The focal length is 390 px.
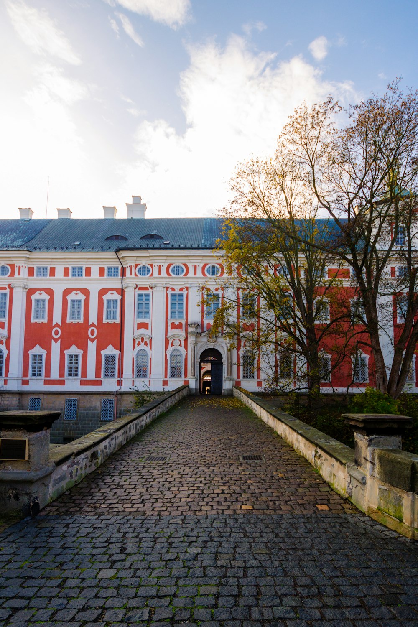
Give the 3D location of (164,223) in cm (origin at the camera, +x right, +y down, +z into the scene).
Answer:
(-380, -781, 3369)

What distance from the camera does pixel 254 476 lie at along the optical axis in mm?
6145

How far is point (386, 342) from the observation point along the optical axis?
26828 mm

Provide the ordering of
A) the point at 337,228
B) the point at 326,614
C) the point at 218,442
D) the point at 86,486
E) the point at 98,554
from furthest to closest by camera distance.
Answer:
1. the point at 337,228
2. the point at 218,442
3. the point at 86,486
4. the point at 98,554
5. the point at 326,614

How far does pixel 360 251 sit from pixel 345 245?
5.94 ft

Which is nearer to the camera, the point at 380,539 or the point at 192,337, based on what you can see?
the point at 380,539

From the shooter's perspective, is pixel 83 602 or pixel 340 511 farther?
pixel 340 511

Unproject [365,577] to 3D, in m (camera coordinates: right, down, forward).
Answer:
(1.25, 2.12, 3.13)

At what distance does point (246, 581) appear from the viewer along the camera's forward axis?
307 centimetres

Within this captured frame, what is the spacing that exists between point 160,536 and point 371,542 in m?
2.07

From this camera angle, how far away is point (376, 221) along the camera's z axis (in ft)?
50.4

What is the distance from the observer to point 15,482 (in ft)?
14.0

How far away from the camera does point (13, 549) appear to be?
3564 millimetres

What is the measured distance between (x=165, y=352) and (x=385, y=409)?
19.7 metres

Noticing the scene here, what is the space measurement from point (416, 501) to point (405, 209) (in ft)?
34.6

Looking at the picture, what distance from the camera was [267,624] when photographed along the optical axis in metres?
2.56

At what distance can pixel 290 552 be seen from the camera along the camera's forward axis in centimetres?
358

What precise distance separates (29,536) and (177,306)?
2500 cm

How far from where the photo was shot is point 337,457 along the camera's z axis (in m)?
5.39

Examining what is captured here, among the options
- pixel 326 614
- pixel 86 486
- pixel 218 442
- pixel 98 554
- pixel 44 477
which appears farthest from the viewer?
pixel 218 442

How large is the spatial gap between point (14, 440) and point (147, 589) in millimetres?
2327

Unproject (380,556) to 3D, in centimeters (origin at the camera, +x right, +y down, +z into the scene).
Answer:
(153, 218, 350)

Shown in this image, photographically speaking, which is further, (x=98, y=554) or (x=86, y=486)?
(x=86, y=486)
